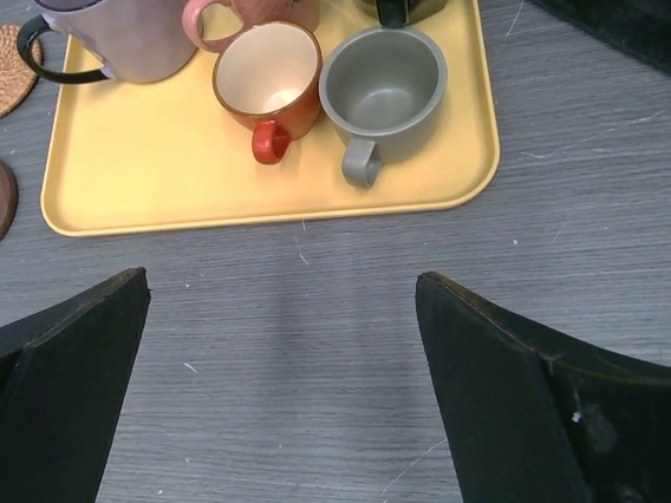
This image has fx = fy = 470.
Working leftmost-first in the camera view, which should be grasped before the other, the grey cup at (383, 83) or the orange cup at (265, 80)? The orange cup
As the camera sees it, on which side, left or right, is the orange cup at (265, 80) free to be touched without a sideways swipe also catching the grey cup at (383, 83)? Left
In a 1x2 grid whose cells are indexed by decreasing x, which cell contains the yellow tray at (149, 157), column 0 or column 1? Column 1
